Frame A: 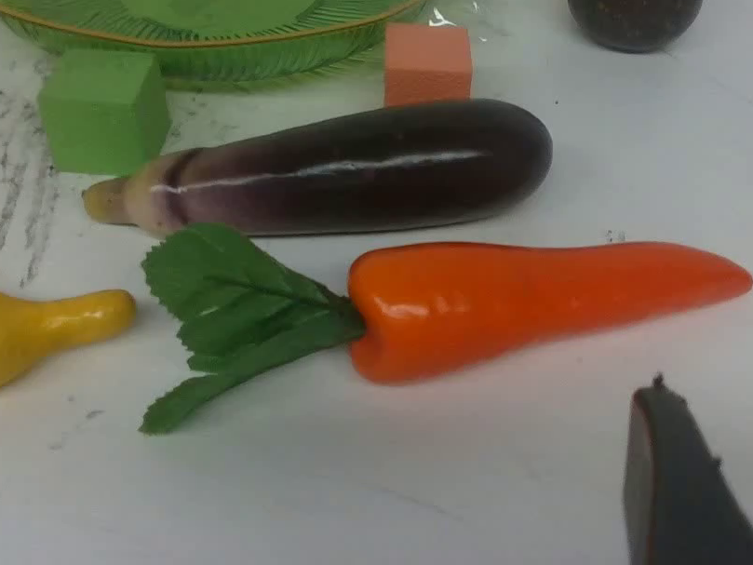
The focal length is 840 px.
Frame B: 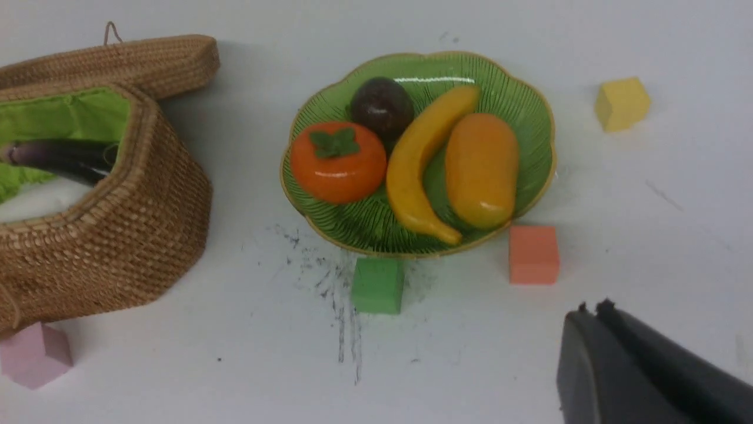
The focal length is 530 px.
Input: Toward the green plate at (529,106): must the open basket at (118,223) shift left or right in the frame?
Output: Right.
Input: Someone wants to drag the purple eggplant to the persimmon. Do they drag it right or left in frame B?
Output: Right.
